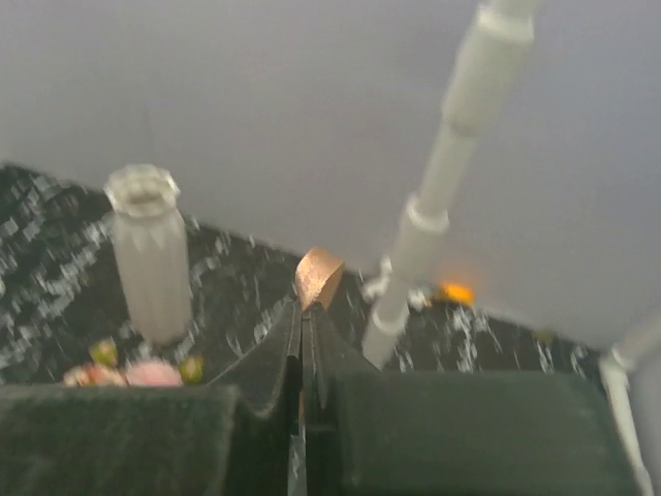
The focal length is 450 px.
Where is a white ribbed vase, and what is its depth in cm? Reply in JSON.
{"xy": [142, 190], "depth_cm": 48.8}
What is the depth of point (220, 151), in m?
0.67
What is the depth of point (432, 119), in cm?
55.7
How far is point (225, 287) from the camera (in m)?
0.69
